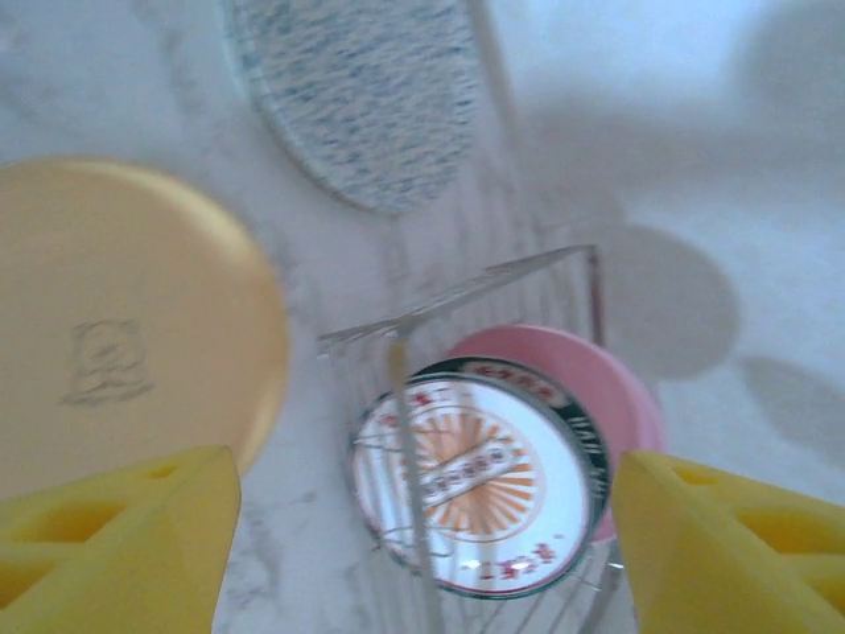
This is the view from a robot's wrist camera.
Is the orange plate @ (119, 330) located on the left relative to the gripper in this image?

yes

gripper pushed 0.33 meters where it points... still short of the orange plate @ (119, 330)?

no

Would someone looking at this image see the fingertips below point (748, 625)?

no

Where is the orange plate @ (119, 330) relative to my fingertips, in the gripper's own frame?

left: 0.167 meters, down: 0.072 meters, forward: 0.166 meters

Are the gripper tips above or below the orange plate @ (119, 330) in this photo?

below

